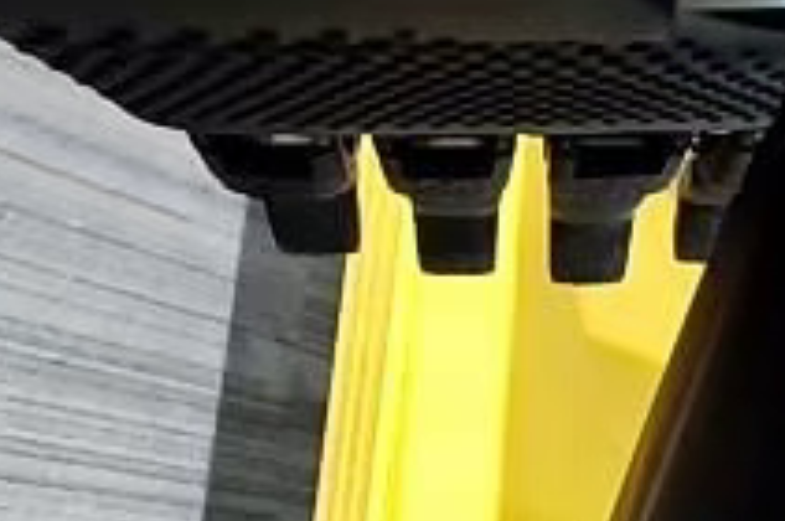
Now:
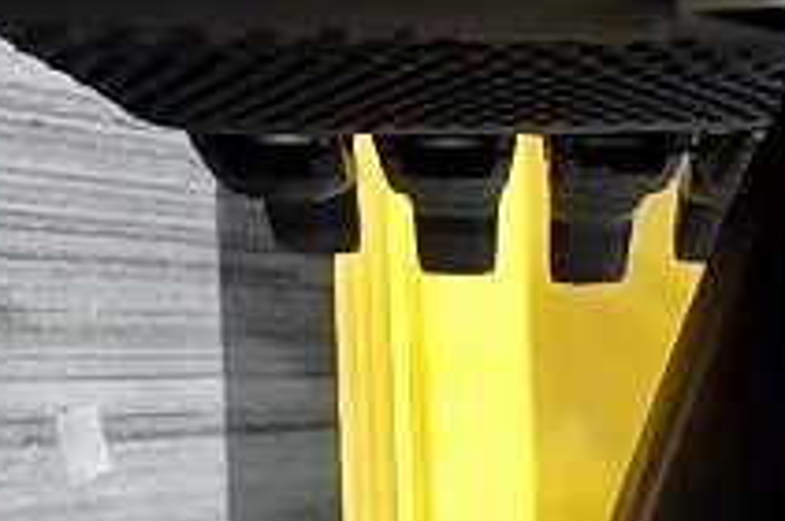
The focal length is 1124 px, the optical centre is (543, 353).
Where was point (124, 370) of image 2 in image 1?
out of view
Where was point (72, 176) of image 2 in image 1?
[81, 404]
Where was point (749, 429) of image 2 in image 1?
on the gripper
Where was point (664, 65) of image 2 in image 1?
on the gripper
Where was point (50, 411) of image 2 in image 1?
out of view
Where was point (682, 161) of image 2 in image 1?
on the gripper
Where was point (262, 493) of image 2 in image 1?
out of view
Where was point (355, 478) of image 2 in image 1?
out of view
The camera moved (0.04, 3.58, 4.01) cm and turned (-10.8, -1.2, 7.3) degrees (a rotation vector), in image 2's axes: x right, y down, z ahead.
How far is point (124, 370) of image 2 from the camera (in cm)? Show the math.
Match in image 1: out of view, so can't triangulate
Estimated depth ~ 62.8 cm
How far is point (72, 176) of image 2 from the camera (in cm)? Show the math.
Match in image 1: (81, 404)
Lens distortion: small
Corrected for the turn = (81, 404) rotated by (10.8, 1.2, -7.3) degrees = (103, 249)
Parallax in y = 249 - 176 = 73 px
Pixels from centre = 249 - 353 = -104 px
Depth = (focal length * move down - pixels from centre * move ahead) / parallax = (1124 * 3.58 - (-104) * 4.01) / 73 = (4023.92 - (-417.04)) / 73 = 4440.96 / 73 = 60.8 cm
